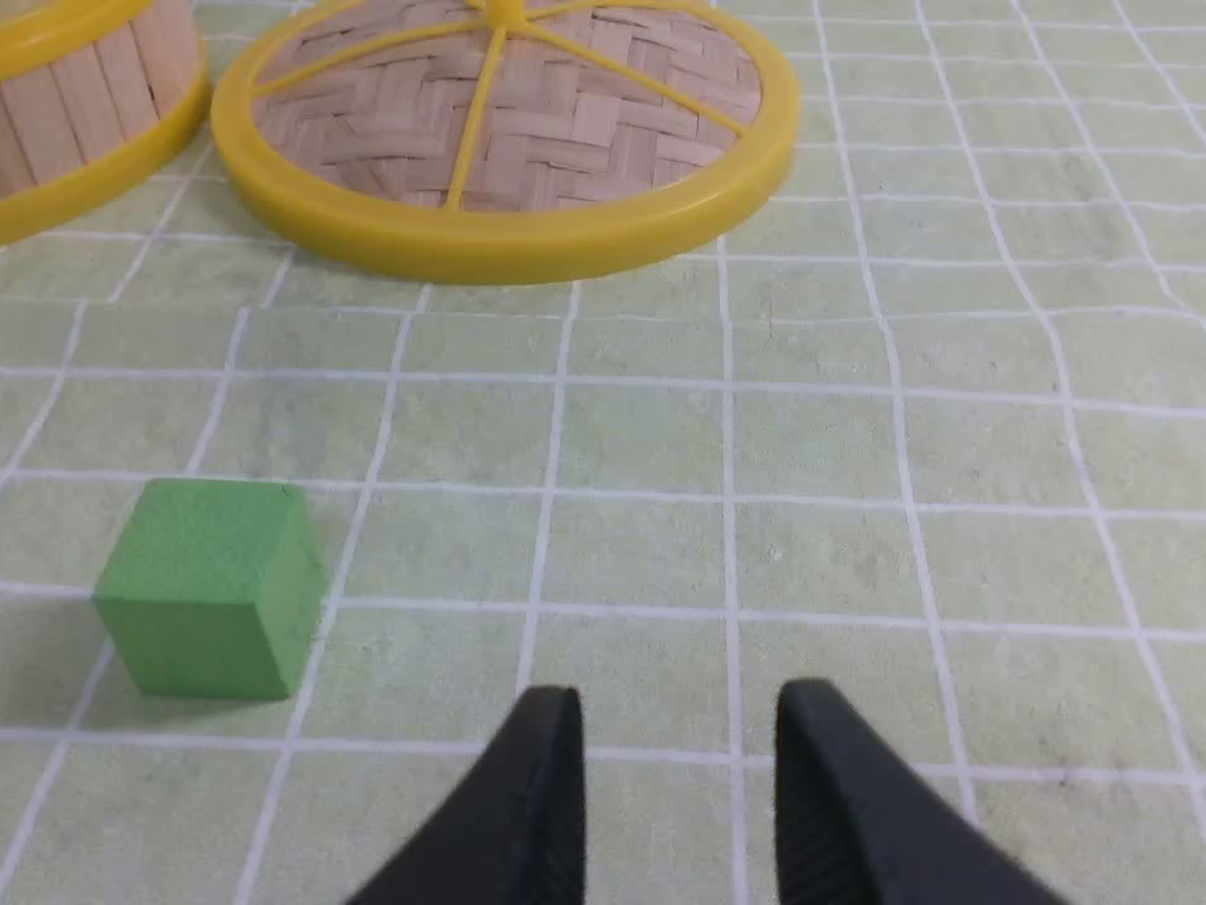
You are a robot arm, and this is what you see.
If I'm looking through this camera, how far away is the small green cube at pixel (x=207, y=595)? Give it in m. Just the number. 0.232
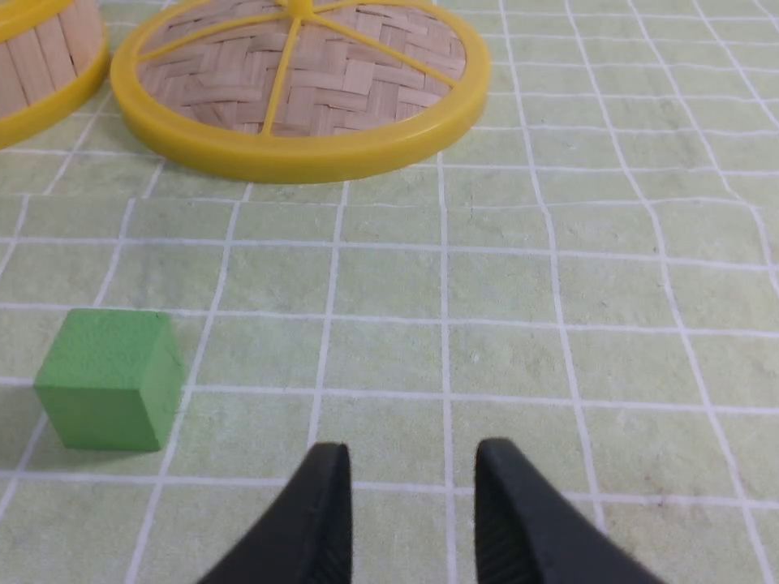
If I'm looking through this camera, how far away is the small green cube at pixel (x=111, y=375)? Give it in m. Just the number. 0.234
